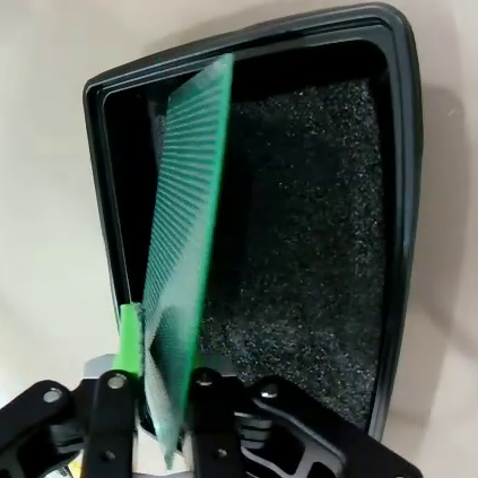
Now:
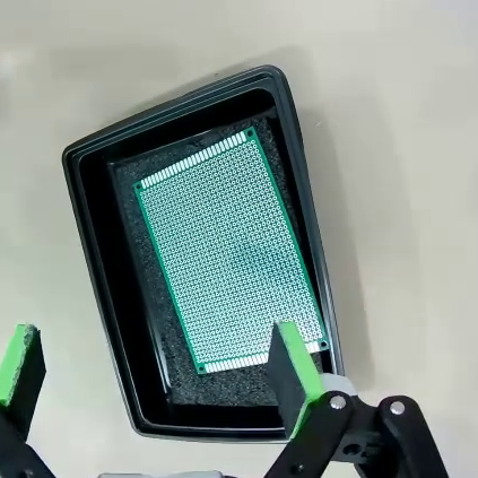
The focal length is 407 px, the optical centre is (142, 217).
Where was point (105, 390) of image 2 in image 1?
hidden
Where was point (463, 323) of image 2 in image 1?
out of view
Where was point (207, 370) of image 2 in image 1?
hidden
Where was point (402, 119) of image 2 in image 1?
out of view
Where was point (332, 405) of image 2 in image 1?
on the gripper
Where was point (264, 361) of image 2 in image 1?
hidden
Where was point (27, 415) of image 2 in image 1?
on the gripper
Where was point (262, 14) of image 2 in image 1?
out of view
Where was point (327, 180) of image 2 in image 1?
[445, 199]
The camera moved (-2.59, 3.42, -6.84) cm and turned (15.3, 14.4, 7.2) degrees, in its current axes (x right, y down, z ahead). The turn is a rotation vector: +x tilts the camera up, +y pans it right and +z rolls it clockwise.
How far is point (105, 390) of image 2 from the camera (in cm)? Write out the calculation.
Same point in image 1: hidden, so can't triangulate
Estimated depth ≈ 29.0 cm
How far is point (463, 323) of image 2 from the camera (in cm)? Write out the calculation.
Same point in image 1: out of view, so can't triangulate
Estimated depth ≈ 15.9 cm
